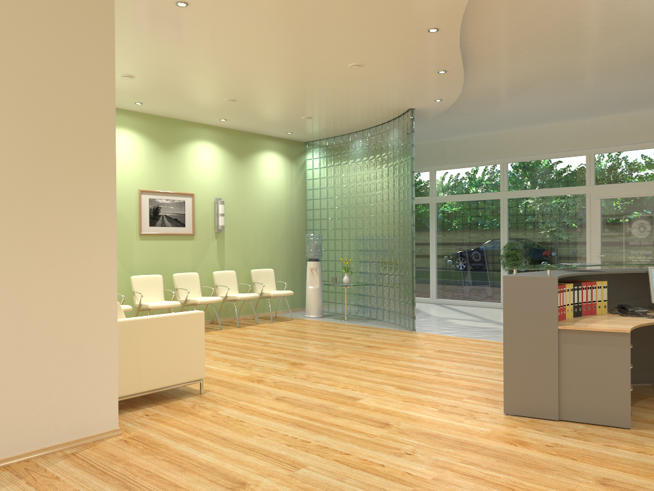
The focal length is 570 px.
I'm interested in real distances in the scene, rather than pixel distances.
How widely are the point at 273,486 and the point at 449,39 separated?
176 inches

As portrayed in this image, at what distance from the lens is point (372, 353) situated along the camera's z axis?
688 centimetres

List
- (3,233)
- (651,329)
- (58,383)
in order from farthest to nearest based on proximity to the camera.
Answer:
(651,329) → (58,383) → (3,233)

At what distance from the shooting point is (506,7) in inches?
206

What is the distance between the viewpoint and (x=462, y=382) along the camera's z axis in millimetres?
5404

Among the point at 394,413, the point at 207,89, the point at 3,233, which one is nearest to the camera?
the point at 3,233

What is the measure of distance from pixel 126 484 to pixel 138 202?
6038mm

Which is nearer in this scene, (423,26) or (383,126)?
(423,26)

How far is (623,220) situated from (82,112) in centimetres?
914

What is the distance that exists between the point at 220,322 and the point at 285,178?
306 centimetres

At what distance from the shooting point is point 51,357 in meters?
3.66

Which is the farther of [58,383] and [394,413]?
[394,413]

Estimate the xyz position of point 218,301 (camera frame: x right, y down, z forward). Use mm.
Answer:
(-1691, 868, 8797)

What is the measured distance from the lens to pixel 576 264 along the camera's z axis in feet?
16.3

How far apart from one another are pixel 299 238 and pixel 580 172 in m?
5.37

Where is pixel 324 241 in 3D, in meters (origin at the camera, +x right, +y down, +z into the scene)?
(-0.06, -0.08, 10.97)

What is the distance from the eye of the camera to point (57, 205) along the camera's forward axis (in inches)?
145

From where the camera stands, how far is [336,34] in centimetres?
546

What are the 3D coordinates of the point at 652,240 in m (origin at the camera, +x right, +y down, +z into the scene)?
(5.51, -0.08, 9.59)

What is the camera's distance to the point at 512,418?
430 centimetres

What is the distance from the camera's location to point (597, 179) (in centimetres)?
1016

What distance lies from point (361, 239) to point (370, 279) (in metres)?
0.74

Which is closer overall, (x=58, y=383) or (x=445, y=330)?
(x=58, y=383)
